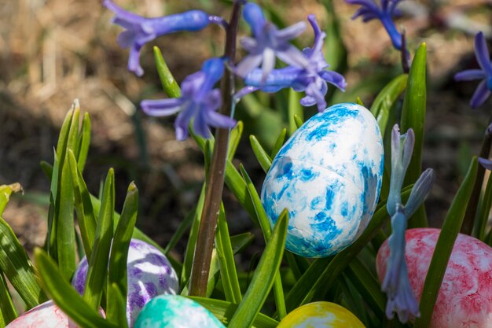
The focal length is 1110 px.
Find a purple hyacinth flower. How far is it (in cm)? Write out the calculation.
Location: (398, 226)
Edges: (398, 318), (409, 129)
Size in the image = sqrt((409 - 398)^2 + (318 - 129)^2) = 189 px
True size: about 5.9 cm
Depth = focal length * true size / size in the image = 1110 * 5.9 / 189 = 34.7 cm
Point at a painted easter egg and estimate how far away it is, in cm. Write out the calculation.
Location: (327, 179)
Edges: (299, 253), (355, 105)
Size in the image = sqrt((355 - 299)^2 + (253 - 105)^2) = 158 px
True size: about 5.7 cm
Depth = focal length * true size / size in the image = 1110 * 5.7 / 158 = 40.0 cm
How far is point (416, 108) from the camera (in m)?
0.445
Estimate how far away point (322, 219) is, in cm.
39.4
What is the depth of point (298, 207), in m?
0.395
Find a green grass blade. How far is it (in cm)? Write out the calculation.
Location: (416, 123)
Edges: (414, 226), (420, 44)
Size in the image = sqrt((420 - 414)^2 + (226 - 44)^2) = 182 px
True size: about 7.3 cm
Depth = focal length * true size / size in the image = 1110 * 7.3 / 182 = 44.5 cm
